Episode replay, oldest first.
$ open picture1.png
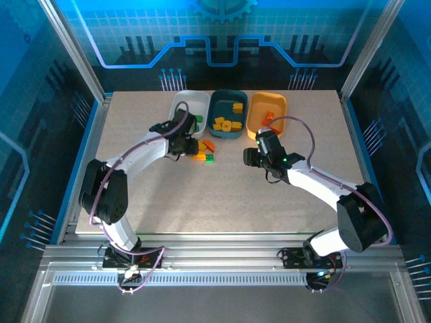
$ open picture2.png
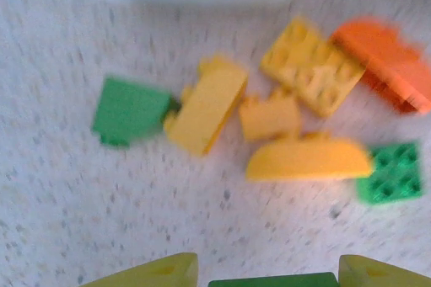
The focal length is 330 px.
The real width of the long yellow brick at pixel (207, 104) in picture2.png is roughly 25 millimeters.
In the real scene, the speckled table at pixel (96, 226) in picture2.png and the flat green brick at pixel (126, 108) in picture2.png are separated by 76 millimeters, point to point.
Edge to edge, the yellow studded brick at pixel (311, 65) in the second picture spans 33 millimeters.
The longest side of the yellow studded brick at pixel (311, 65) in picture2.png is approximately 47 millimeters.
